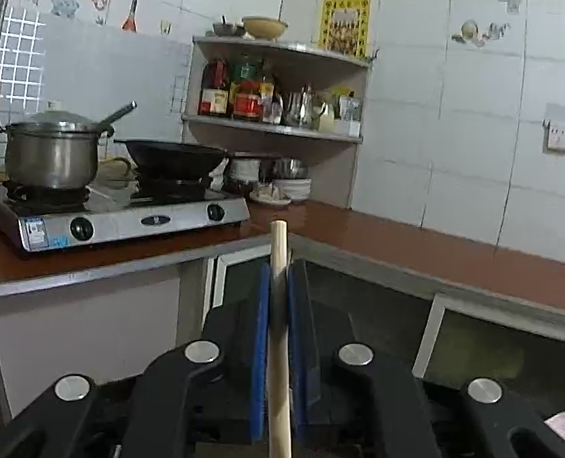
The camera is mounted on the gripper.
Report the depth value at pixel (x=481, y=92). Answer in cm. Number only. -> 141.4
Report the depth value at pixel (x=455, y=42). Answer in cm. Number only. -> 143.8
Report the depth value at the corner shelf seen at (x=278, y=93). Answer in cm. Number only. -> 172.4
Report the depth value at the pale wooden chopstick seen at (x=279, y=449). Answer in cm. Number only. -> 11.0
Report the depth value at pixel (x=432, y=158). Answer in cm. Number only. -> 157.5
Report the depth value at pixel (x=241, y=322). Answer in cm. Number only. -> 10.1
